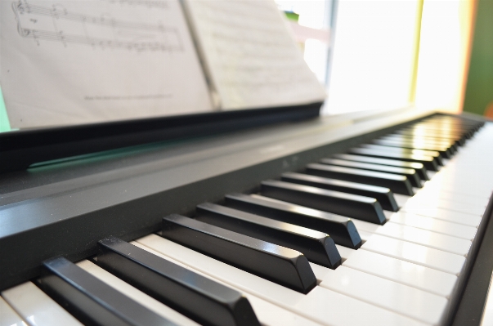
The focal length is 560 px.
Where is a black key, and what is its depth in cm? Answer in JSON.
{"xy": [242, 252], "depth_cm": 26.4}
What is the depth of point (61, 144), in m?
0.337
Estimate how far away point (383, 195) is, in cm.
35.1
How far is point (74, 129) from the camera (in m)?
0.337
